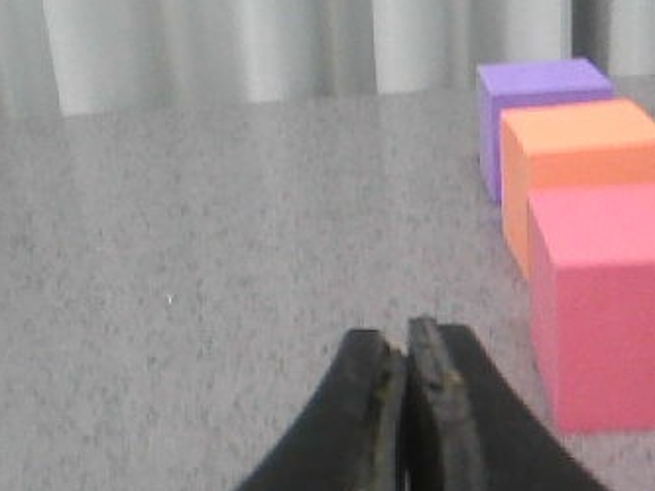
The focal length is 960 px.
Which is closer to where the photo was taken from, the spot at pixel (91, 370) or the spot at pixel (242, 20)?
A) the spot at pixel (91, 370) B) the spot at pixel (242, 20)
A) the spot at pixel (91, 370)
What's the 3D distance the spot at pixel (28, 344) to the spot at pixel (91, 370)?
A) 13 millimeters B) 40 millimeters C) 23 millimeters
B) 40 millimeters
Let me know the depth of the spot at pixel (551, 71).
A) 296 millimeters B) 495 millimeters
B) 495 millimeters
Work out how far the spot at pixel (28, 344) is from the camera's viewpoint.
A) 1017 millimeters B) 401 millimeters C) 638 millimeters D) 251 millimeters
B) 401 millimeters
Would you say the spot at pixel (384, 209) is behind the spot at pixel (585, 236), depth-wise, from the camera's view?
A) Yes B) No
A) Yes
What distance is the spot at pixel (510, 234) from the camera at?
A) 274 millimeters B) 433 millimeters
B) 433 millimeters
